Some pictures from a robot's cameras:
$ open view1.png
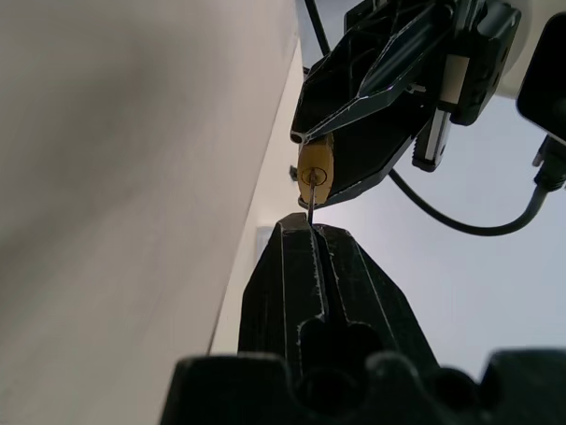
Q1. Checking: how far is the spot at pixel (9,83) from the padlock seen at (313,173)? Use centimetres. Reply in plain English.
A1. Straight-line distance, the spot at pixel (9,83) to the padlock seen at (313,173): 10.5 cm.

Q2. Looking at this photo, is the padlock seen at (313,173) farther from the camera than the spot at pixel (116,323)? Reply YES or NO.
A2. NO.

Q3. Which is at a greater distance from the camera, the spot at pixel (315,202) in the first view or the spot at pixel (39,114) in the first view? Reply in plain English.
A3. Between the spot at pixel (315,202) in the first view and the spot at pixel (39,114) in the first view, the one lying at greater depth is the spot at pixel (39,114) in the first view.

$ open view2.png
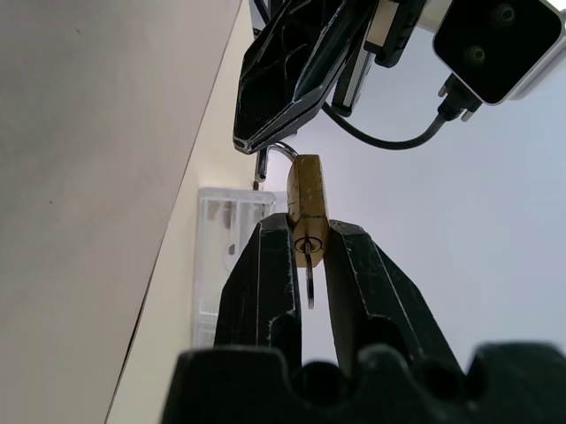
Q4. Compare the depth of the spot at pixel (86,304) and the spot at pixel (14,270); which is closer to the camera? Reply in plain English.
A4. Looking at the spot at pixel (86,304) and the spot at pixel (14,270), what sits nearer the lens is the spot at pixel (14,270).

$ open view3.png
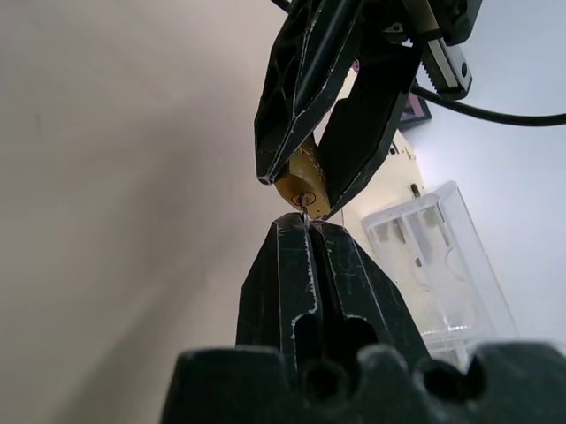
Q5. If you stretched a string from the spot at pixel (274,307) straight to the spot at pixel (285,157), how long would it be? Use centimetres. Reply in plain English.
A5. Measured in 3D, the distance from the spot at pixel (274,307) to the spot at pixel (285,157) is 5.5 cm.

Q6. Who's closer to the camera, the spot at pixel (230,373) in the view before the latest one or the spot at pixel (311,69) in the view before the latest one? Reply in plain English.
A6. Checking the spot at pixel (230,373) in the view before the latest one against the spot at pixel (311,69) in the view before the latest one, the one with less depth is the spot at pixel (230,373) in the view before the latest one.

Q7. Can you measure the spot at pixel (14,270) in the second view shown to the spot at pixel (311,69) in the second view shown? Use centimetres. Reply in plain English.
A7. A string stretched from the spot at pixel (14,270) in the second view shown to the spot at pixel (311,69) in the second view shown would measure 15.3 cm.

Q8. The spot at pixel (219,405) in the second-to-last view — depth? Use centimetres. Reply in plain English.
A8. The photo places the spot at pixel (219,405) in the second-to-last view at a depth of 4.8 cm.

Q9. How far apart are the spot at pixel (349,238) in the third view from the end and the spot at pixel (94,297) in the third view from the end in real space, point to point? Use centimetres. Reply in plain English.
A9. As the crow flies, the spot at pixel (349,238) in the third view from the end to the spot at pixel (94,297) in the third view from the end is 13.2 cm.

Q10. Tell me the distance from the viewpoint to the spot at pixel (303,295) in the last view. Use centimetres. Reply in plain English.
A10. The depth of the spot at pixel (303,295) in the last view is 6.2 cm.

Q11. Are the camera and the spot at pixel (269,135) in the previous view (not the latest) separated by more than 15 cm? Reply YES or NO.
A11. NO.

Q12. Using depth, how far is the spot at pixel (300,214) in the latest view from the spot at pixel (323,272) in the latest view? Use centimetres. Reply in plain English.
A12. The vector from the spot at pixel (300,214) in the latest view to the spot at pixel (323,272) in the latest view has a length of 3.5 cm.

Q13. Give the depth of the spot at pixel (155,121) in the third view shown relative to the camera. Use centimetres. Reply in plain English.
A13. From where the picture was taken, the spot at pixel (155,121) in the third view shown is about 19.3 cm away.

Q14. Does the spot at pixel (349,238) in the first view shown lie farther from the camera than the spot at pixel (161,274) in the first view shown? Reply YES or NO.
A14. NO.

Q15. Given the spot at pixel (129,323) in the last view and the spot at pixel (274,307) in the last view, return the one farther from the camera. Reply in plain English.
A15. Of the two, the spot at pixel (129,323) in the last view and the spot at pixel (274,307) in the last view, the farther is the spot at pixel (129,323) in the last view.

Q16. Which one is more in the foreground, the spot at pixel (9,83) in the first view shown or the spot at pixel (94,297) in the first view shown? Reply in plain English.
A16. The spot at pixel (9,83) in the first view shown and the spot at pixel (94,297) in the first view shown differ in depth, and the closer of them is the spot at pixel (9,83) in the first view shown.

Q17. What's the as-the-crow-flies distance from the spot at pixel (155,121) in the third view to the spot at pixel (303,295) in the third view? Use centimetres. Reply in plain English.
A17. Taking depth into account, the spot at pixel (155,121) in the third view and the spot at pixel (303,295) in the third view are 16.3 cm apart.

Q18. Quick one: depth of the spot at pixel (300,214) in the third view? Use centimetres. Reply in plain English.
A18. The z-distance from the camera to the spot at pixel (300,214) in the third view is 10.4 cm.

